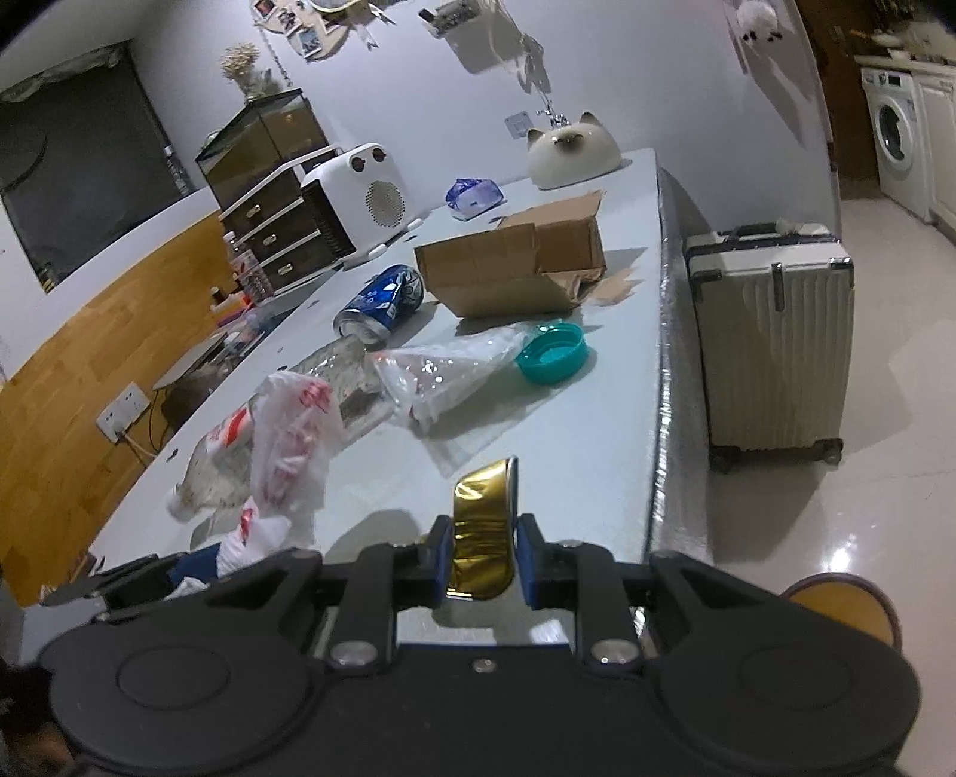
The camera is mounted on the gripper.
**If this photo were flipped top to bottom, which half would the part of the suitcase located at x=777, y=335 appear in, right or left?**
right

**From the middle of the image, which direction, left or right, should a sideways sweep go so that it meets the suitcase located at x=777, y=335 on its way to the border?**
right

